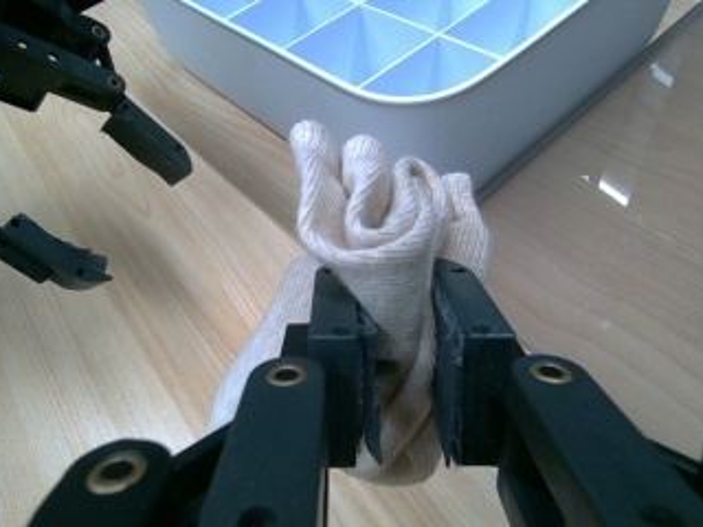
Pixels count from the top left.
Less than 10 in from the camera: is that where pixel (60, 255) is?
Yes.
Report the depth value at pixel (64, 308).
Approximately 10.1 in.
Can you estimate how far pixel (64, 308) is from pixel (387, 240)?
My estimate is 9.4 in.
I need to know: is pixel (495, 359) nearer the camera than pixel (473, 137) is?
Yes.
How far into the scene is pixel (71, 442), counting from the camera?
It's about 8.3 in away.
